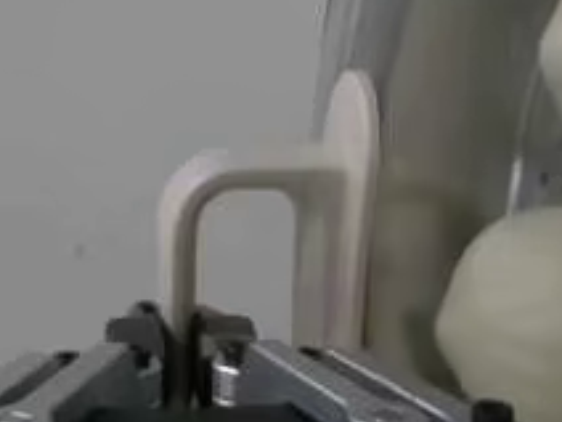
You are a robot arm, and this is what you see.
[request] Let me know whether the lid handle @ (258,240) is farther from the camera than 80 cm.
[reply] nope
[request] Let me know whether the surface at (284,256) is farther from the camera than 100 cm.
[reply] nope
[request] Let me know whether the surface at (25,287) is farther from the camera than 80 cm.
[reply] nope
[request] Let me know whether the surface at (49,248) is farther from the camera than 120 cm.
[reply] nope
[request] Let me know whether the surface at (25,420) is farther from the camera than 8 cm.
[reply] yep
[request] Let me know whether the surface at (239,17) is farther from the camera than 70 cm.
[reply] nope
